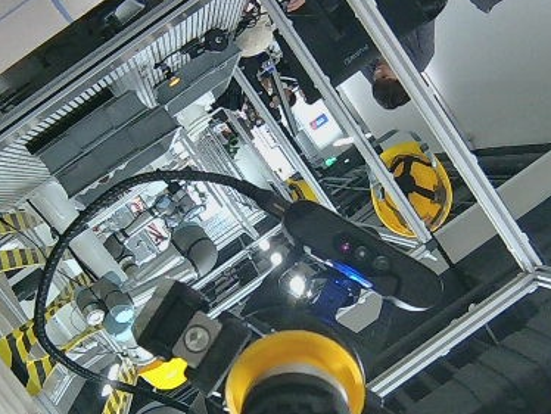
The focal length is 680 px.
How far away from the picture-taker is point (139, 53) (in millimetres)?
1936

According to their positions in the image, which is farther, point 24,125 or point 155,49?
point 155,49

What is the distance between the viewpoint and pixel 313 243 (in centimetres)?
33.4

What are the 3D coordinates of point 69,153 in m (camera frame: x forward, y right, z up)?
(2.030, -0.614, 0.159)

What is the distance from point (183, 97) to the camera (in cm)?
249.5

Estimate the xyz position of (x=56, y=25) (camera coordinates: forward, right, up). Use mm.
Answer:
(1246, -396, 327)

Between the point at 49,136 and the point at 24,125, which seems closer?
the point at 24,125

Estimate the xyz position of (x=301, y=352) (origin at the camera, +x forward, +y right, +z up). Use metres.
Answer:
(0.191, 0.007, -0.041)

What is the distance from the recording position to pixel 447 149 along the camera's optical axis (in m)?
1.341

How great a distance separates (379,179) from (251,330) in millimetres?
1713

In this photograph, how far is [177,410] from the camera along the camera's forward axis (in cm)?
53.1

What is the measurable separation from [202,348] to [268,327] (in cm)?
6.2

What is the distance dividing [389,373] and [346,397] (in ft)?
4.029

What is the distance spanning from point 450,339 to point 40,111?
1.198m

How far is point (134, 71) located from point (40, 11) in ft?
3.015

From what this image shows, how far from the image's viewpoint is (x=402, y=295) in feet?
1.095

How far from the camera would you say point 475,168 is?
1.333 m

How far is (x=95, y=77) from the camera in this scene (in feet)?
6.110

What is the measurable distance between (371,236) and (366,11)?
1.044 metres

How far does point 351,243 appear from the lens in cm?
33.9
